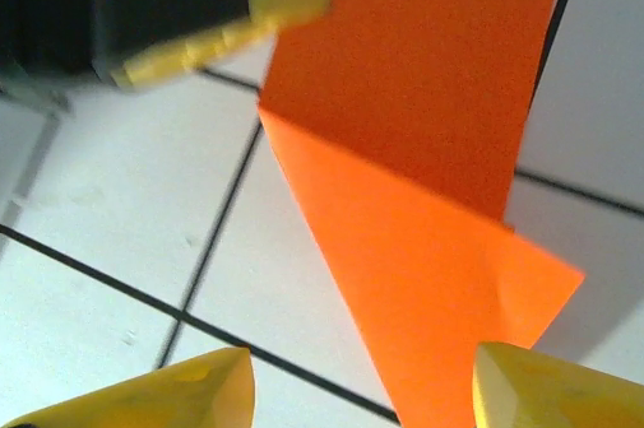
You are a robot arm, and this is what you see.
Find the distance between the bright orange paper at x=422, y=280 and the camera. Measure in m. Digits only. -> 0.163
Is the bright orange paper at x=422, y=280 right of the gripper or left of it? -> right
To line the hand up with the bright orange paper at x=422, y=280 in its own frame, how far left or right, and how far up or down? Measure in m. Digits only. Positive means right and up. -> 0.021, -0.028
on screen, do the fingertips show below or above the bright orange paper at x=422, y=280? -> below
